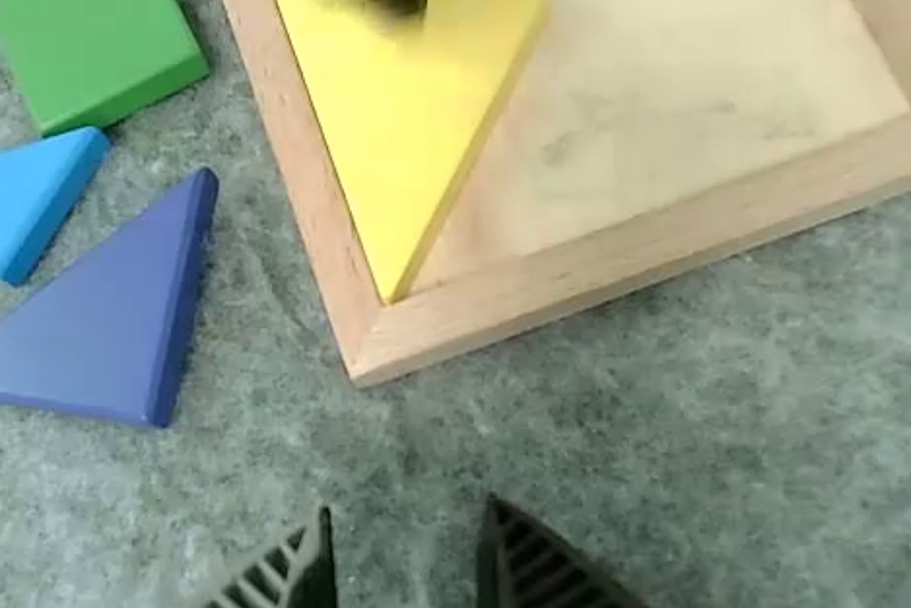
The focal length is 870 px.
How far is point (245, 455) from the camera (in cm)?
15.0
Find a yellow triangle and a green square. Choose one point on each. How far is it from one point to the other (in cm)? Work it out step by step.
Yellow triangle: at (399, 103), depth ≈ 14.7 cm
Green square: at (94, 28), depth ≈ 16.0 cm
Difference in the image plane ≈ 5.9 cm
Depth difference = 16.0 - 14.7 = 1.3 cm
Total distance = sqrt(difference in the image plane^2 + depth difference^2) = sqrt(5.9^2 + 1.3^2) = 6.0 cm
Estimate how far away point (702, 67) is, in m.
0.146
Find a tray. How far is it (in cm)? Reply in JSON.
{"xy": [680, 236], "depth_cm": 13.8}
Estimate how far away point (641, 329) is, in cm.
14.4
